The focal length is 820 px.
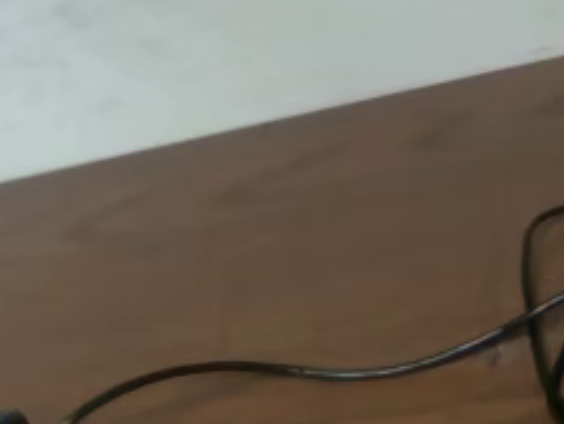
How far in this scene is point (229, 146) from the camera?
61.1 cm

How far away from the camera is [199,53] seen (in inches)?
23.90

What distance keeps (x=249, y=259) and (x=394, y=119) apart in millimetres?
168

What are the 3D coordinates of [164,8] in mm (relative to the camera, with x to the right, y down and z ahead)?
(-80, -143, 591)

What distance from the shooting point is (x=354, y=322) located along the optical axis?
39.7cm

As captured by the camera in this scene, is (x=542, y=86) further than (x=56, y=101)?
No

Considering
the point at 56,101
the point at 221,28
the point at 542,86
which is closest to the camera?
the point at 542,86

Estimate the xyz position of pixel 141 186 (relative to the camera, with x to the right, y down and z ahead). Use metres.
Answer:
(-0.094, -0.018, 0.594)

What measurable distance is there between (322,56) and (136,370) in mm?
281

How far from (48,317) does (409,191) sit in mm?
216

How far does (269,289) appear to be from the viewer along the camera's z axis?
0.44 metres

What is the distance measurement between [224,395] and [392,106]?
0.929 feet

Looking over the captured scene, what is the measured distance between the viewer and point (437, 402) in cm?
33.5

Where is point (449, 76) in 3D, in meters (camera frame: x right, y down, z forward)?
(0.126, -0.101, 0.597)

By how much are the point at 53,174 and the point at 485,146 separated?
0.34 m

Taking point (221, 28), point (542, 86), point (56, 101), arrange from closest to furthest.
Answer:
point (542, 86), point (221, 28), point (56, 101)

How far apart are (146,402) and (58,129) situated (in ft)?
1.03

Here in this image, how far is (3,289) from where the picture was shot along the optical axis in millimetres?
527

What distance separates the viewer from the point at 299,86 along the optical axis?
0.61 m

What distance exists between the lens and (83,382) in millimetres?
424

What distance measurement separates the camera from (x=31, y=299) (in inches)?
19.92
